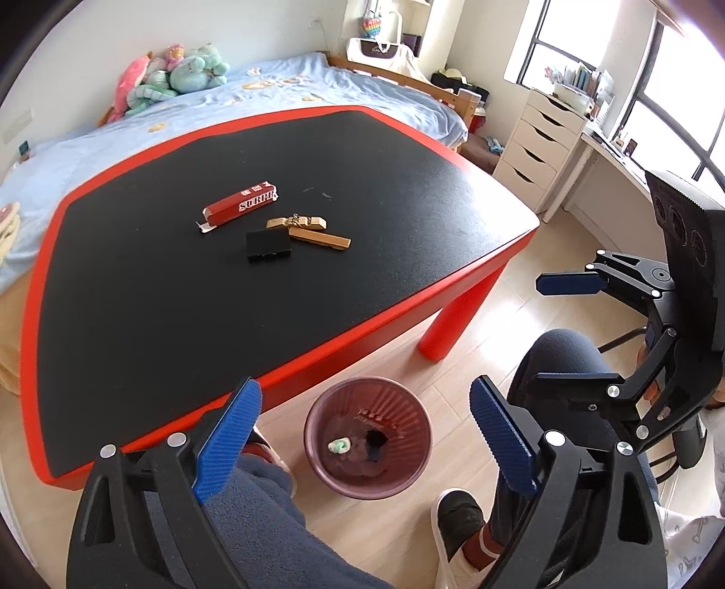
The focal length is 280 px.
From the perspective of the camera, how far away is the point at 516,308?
89.9 centimetres

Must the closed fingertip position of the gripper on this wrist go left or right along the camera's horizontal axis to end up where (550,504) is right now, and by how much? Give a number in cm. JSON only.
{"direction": "right", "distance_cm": 4.2}

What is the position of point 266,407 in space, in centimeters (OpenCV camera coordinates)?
(-7.5, 7.5, 19.0)

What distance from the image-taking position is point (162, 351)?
0.170 metres

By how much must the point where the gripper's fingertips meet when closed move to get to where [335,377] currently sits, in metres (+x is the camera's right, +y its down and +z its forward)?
(-0.075, 0.136, 0.529)

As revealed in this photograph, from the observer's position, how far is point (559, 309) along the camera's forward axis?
94.1 cm

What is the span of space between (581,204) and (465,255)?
1.885 metres

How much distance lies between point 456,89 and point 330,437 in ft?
7.169

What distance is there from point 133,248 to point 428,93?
113.9 centimetres

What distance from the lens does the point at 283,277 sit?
0.743 ft

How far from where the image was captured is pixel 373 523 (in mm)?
477

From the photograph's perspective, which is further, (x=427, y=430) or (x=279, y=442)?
(x=279, y=442)

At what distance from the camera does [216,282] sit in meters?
0.212

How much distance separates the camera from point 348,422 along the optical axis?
576mm

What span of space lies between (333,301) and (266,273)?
0.211 ft

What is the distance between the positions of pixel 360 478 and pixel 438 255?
483 mm

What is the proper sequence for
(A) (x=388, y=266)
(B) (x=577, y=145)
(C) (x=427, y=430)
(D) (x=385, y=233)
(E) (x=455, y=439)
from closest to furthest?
1. (A) (x=388, y=266)
2. (D) (x=385, y=233)
3. (C) (x=427, y=430)
4. (E) (x=455, y=439)
5. (B) (x=577, y=145)

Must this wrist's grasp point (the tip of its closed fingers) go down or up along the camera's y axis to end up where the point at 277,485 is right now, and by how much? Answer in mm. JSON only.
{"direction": "down", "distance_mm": 121}

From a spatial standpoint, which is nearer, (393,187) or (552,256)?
(393,187)

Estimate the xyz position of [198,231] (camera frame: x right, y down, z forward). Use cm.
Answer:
(-17.2, -7.7, 24.2)

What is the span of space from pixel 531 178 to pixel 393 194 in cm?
137.9

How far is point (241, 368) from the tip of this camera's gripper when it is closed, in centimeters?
9.8

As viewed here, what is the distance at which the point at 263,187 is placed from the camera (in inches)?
10.72

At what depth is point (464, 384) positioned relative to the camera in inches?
27.74

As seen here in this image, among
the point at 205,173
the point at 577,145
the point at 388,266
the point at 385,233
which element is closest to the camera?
the point at 388,266

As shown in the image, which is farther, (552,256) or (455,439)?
(552,256)

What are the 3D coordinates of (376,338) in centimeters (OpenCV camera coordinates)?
(0.9, 2.5, 22.6)
